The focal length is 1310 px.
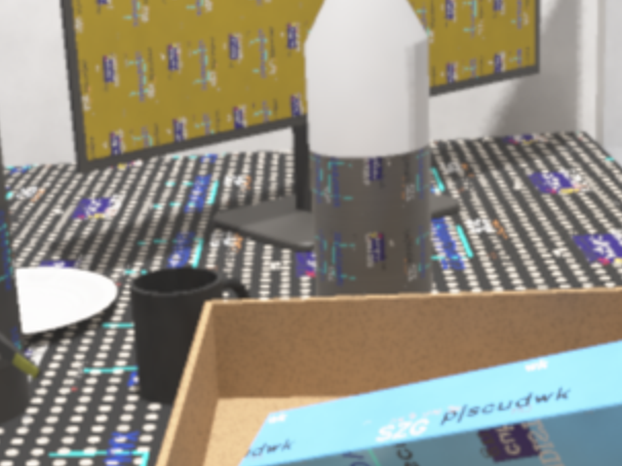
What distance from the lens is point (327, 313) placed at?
35.91 inches

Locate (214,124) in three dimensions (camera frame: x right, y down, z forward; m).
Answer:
(-0.093, -0.106, 1.276)

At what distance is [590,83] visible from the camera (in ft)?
5.667

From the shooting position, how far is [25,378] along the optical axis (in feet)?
3.048

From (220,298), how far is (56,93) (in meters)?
0.864

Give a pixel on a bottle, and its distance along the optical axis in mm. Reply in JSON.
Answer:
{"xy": [368, 132], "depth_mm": 958}

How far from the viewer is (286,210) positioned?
140.3 cm

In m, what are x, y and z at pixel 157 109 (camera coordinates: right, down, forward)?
(-0.144, -0.116, 1.231)

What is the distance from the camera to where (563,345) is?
3.002ft

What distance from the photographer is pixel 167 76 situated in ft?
4.040

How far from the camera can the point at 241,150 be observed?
1.745m

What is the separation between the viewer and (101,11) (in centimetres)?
117.4
